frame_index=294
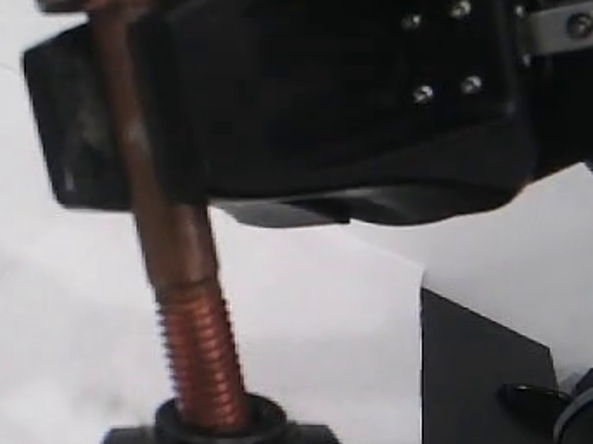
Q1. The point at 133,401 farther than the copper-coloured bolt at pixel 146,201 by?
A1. roughly 0.380 m

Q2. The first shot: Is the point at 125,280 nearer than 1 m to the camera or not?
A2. yes

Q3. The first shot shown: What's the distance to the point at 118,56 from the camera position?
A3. roughly 0.103 m

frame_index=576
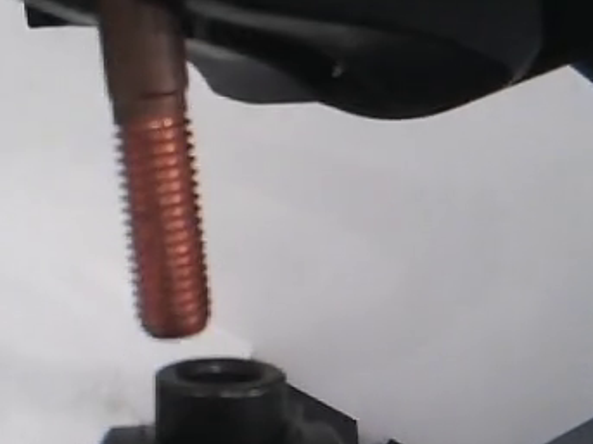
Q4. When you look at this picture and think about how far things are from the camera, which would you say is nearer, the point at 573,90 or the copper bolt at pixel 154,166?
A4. the copper bolt at pixel 154,166

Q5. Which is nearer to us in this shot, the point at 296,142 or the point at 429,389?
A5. the point at 296,142

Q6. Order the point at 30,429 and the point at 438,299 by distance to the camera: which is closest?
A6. the point at 30,429

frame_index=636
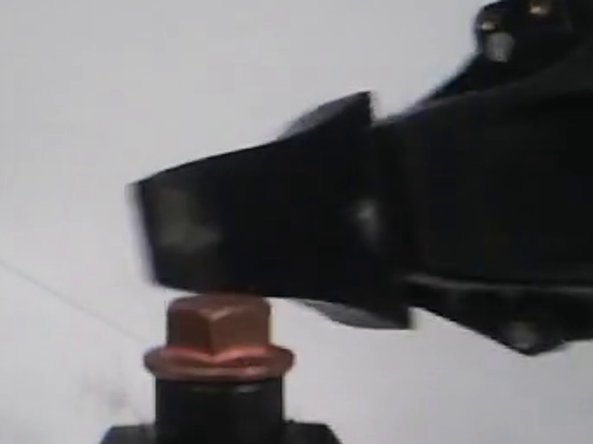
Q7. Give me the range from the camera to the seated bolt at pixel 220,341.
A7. roughly 0.109 m

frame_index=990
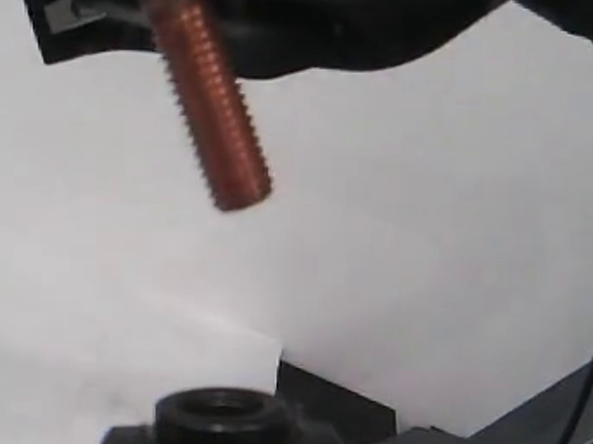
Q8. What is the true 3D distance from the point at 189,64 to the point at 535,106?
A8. roughly 0.584 m

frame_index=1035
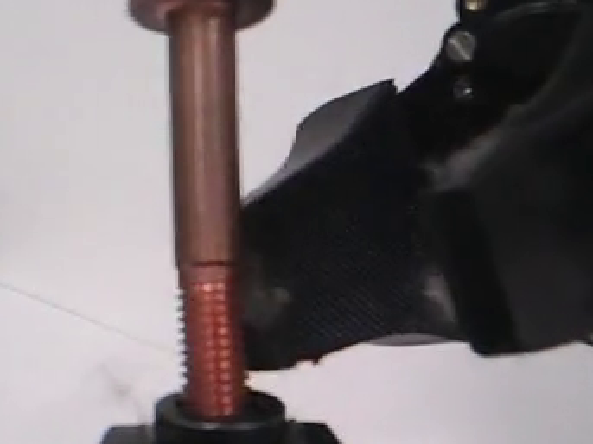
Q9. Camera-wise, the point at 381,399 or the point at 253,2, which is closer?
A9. the point at 253,2

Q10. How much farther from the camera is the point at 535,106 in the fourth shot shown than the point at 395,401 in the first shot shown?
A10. 0.109 m

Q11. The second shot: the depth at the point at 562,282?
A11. roughly 0.768 m

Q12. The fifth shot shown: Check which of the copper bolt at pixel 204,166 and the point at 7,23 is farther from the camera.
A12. the point at 7,23

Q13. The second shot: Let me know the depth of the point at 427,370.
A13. roughly 0.825 m

